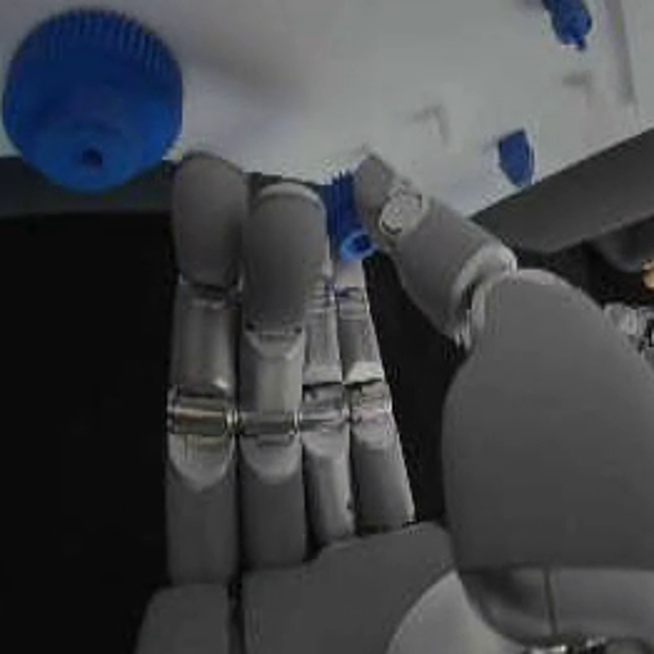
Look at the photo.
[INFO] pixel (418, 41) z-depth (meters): 0.10
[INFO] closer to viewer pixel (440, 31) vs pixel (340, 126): pixel (440, 31)
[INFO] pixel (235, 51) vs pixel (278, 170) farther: pixel (278, 170)
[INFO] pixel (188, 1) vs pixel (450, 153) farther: pixel (450, 153)
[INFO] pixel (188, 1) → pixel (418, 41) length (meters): 0.08
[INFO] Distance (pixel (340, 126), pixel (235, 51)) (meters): 0.06
